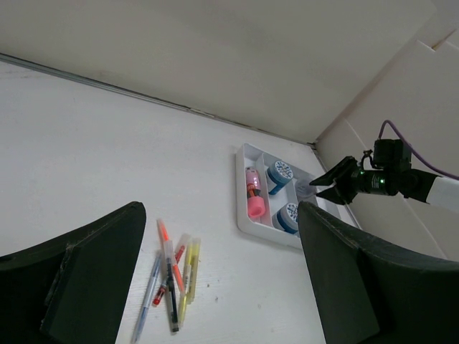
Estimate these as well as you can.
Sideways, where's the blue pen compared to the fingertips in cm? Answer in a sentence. The left/right gap between the gripper fingers and the blue pen measures 11.7 cm to the left.
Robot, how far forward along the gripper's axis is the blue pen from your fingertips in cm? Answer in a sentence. The blue pen lies ahead of the gripper tips, along the gripper axis, by 8.3 cm.
